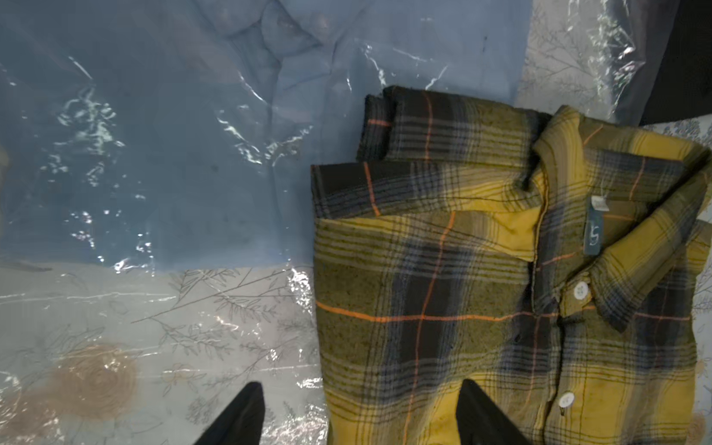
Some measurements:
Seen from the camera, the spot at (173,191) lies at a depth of one hundred seventy-two millimetres.
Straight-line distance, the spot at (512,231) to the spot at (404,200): seventy-five millimetres.
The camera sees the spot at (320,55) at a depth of one hundred eighty-five millimetres.
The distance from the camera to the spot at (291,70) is one hundred eighty-two millimetres.
